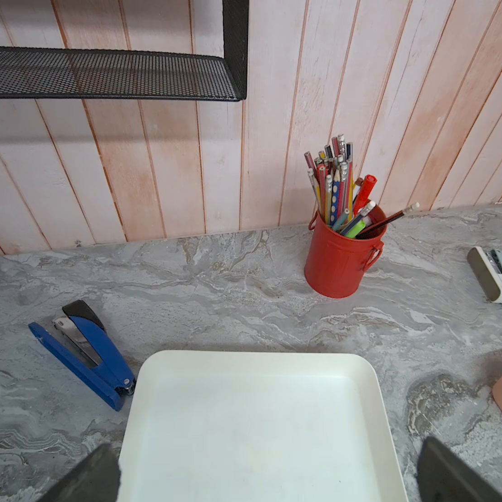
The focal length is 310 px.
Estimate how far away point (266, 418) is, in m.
0.345
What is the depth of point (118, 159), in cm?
43.3
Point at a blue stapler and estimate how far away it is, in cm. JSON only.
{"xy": [107, 375], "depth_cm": 33.9}
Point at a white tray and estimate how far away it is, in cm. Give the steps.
Location: (258, 457)
Edges: (121, 447), (393, 447)
Span in the image = 393 − 121 = 272 px
Actual span ≈ 27.1 cm
Distance = focal length × actual span ÷ span in the image = 310 × 27.1 ÷ 272 = 30.9 cm
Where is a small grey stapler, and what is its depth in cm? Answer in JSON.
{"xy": [491, 267], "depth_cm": 49.2}
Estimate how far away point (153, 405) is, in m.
0.342
